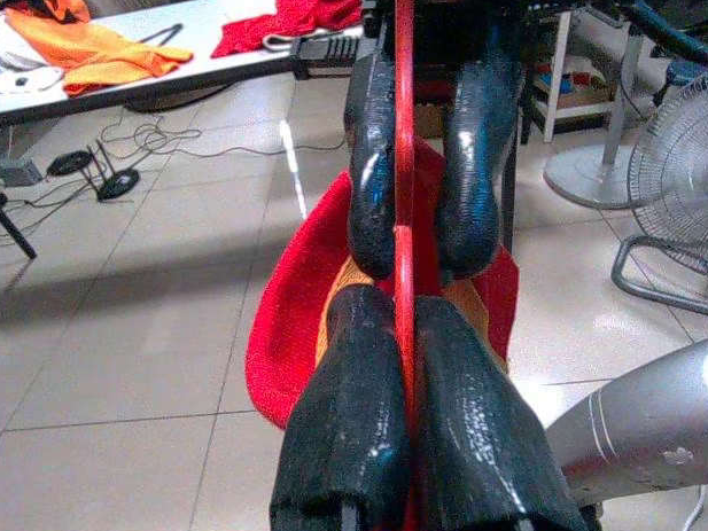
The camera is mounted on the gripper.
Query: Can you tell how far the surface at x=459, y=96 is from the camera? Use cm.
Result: 12.3 centimetres.
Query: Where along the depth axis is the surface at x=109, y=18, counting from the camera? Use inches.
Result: 42.6 inches.
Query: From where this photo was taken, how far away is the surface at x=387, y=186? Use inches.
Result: 4.2 inches.
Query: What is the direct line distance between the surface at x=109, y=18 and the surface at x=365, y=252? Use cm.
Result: 127.4 centimetres.
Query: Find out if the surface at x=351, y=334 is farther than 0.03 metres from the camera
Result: Yes.
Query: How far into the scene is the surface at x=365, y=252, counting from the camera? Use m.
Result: 0.103 metres.
